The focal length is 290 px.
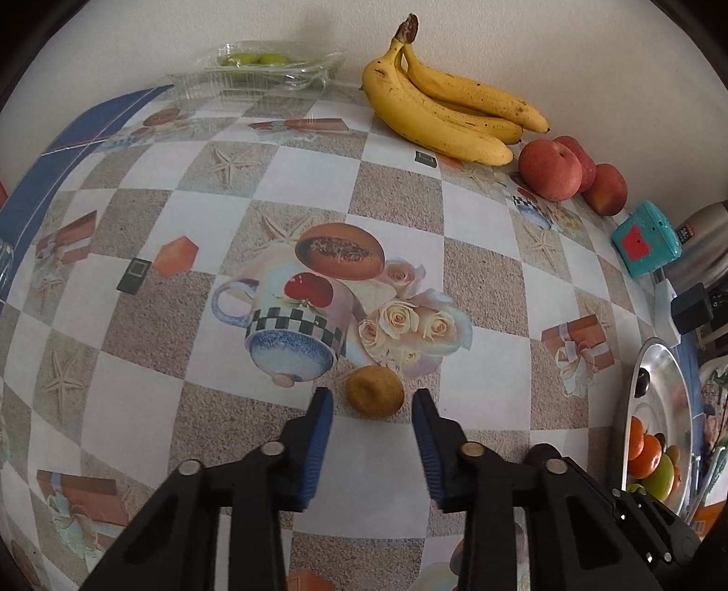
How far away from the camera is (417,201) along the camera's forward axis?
0.651 ft

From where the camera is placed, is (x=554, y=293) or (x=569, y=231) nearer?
(x=554, y=293)

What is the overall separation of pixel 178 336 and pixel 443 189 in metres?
0.210

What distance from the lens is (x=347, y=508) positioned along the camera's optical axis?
0.345ft

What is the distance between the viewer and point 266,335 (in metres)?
0.137

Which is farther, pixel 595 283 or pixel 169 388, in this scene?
pixel 595 283

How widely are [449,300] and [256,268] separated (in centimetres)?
11.5

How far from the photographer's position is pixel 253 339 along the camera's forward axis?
0.135 m

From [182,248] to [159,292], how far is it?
0.032m

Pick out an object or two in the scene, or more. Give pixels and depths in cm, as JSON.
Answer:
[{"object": "small brown round fruit", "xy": [374, 391], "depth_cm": 11.5}]

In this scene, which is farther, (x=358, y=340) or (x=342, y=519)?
(x=358, y=340)

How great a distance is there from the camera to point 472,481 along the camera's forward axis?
6.4 centimetres

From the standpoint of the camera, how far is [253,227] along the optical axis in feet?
0.540

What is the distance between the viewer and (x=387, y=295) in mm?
160

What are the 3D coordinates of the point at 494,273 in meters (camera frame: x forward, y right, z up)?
(0.183, 0.090, 0.016)

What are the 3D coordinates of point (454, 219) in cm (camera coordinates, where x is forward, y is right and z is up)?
(19.8, 6.6, 5.7)

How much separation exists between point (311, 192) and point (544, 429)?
220 millimetres

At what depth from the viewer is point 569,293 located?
0.640 ft
